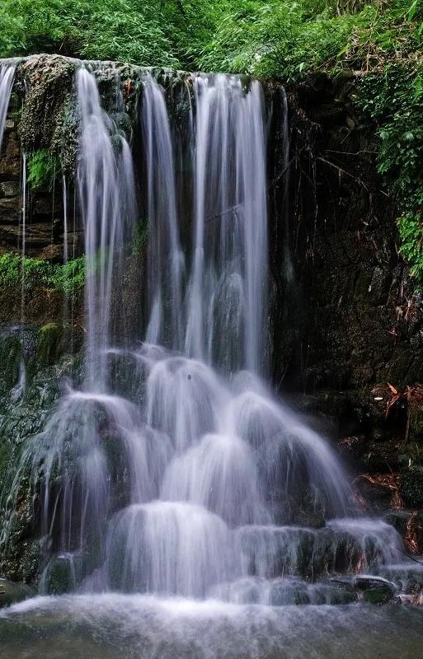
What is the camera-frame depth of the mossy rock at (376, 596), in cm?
464.5
